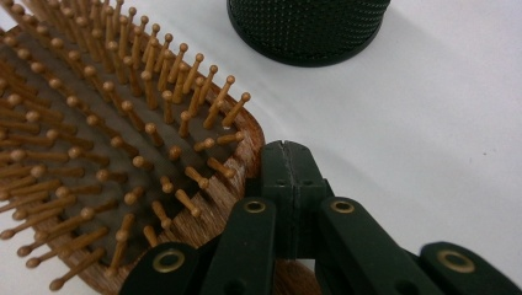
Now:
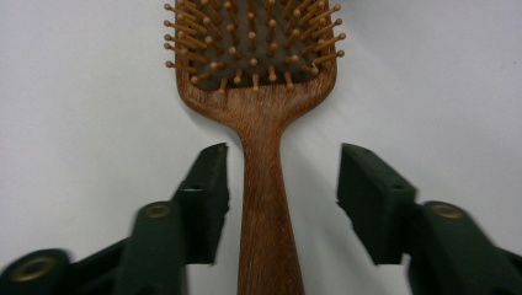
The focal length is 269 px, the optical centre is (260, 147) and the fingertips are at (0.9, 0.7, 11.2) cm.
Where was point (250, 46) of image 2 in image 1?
[144, 170]
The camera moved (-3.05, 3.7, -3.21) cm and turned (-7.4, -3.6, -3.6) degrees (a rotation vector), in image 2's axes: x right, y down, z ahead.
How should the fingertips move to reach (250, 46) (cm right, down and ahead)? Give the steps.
Match in image 1: (144, 170)
Lens distortion: small
With the camera's turn undone = (144, 170) rotated by (7.4, 3.6, 3.6) degrees = (164, 128)
Shift in x = 164 - 250 = -86 px
Pixels from centre = 164 - 260 = -96 px
Depth = (focal length × move right - pixels from centre × move ahead) / shift = (269 × (-3.05) - (-96) × (-3.21)) / (-86) = (-820.45 - 308.16) / (-86) = -1128.61 / (-86) = 13.1 cm
Right of the camera = (x - centre x) × depth / focal length = (250 - 260) × 13.1 / 269 = -0.5 cm
Down from the camera = (y - centre y) × depth / focal length = (46 - 147) × 13.1 / 269 = -4.9 cm
From the fingertips = (right, down, depth) - fingertips = (-0.5, -4.9, 13.1) - (0.9, 0.7, 11.2) = (-1.4, -5.6, 1.9) cm
Between the fingers? no
